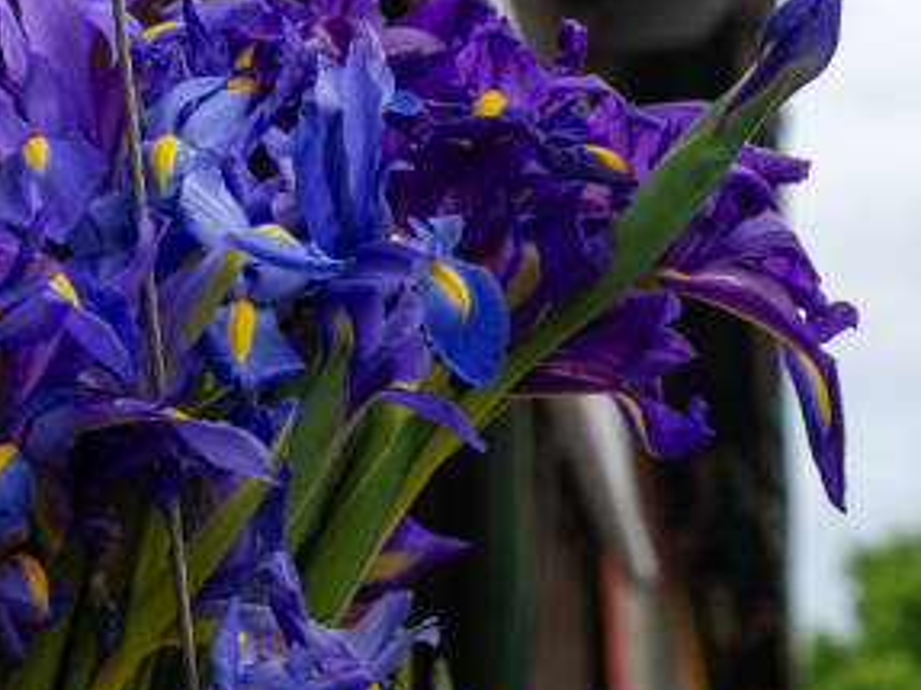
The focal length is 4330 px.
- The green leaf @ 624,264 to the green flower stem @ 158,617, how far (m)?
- around 0.19 meters
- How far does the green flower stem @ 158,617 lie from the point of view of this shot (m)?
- around 1.23 meters
